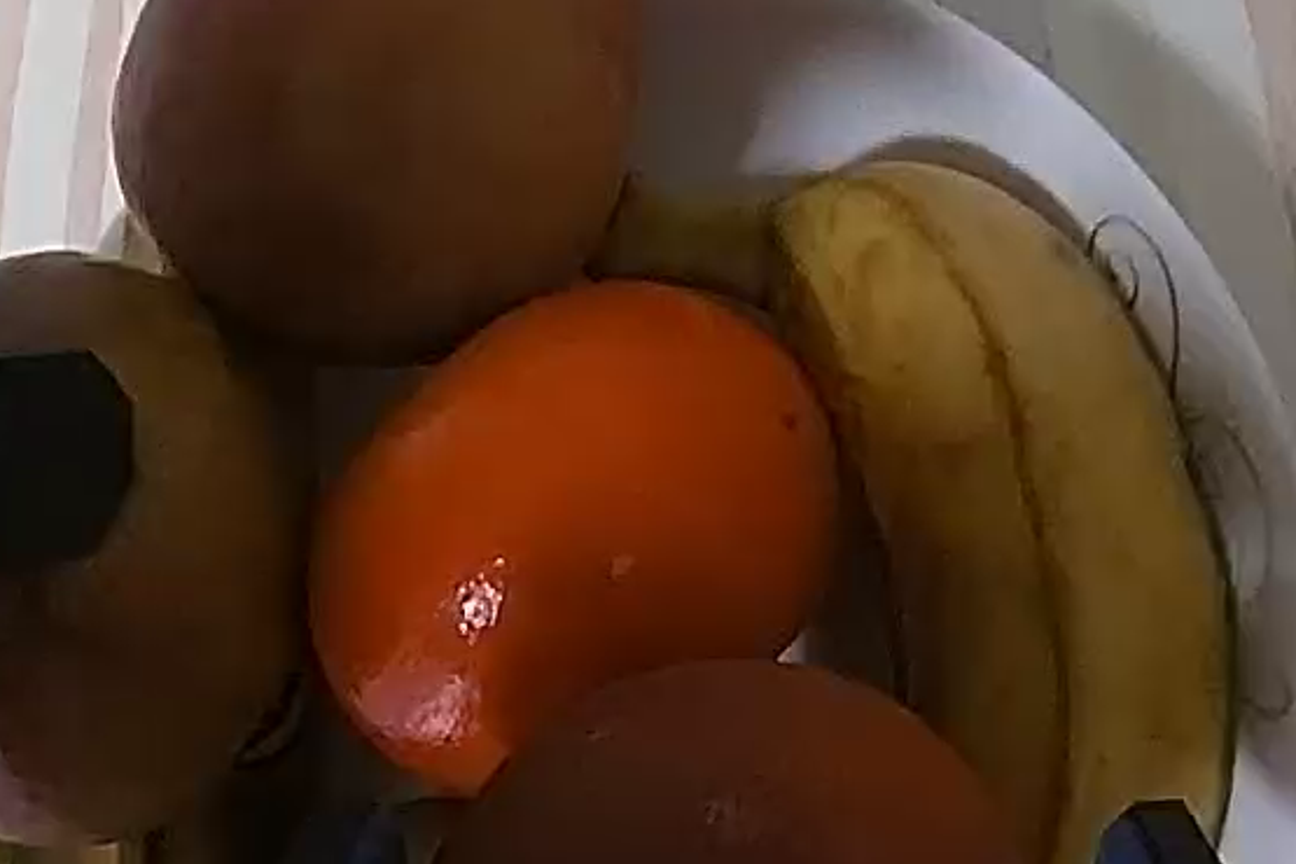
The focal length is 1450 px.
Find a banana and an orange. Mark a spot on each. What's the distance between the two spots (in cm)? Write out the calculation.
Banana: at (1124, 605), depth ~ 14.0 cm
Orange: at (605, 489), depth ~ 14.0 cm
Difference in the image plane ~ 5.3 cm
Depth difference = 14.0 - 14.0 = 0.0 cm
Total distance = sqrt(difference in the image plane**2 + depth difference**2) = sqrt(5.3**2 + 0.0**2) = 5.3 cm
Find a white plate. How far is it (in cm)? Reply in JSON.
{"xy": [785, 68], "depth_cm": 18.0}
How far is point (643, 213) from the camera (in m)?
0.188
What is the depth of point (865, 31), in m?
0.173
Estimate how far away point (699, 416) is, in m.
0.144
